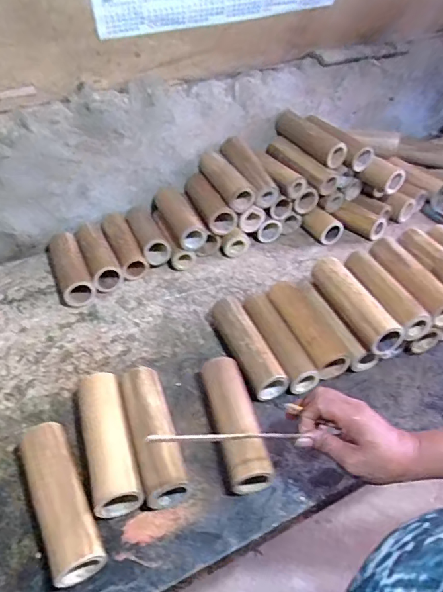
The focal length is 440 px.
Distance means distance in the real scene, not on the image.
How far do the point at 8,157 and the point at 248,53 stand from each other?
0.55 metres

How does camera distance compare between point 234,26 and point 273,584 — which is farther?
point 273,584

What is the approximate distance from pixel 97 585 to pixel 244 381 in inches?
11.67

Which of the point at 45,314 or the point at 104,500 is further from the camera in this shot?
the point at 45,314

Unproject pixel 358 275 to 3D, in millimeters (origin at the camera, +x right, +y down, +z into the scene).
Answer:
(223, -33, 718)

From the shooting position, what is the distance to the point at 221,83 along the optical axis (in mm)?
910

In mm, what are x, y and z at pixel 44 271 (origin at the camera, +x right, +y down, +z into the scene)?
(-352, -49, 880)

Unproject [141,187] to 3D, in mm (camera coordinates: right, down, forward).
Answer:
(-173, -234, 953)

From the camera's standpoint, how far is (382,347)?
2.195 feet

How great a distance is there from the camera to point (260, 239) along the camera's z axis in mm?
968

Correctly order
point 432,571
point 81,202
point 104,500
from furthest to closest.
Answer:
point 81,202 → point 104,500 → point 432,571

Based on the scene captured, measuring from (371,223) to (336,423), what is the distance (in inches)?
23.91

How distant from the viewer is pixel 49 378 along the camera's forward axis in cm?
68.0

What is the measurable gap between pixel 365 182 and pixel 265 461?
0.70m

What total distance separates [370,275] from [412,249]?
4.43 inches

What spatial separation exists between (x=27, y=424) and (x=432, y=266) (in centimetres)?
67.2

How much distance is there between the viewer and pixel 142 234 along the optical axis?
90.3 cm

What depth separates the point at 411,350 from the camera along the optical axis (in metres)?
0.72

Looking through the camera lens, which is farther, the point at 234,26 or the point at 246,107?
the point at 246,107

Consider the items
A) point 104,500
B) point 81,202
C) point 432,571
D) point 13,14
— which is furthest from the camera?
point 81,202

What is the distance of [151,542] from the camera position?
1.686 ft

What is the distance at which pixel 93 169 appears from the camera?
89.1 centimetres

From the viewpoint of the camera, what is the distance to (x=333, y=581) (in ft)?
3.06
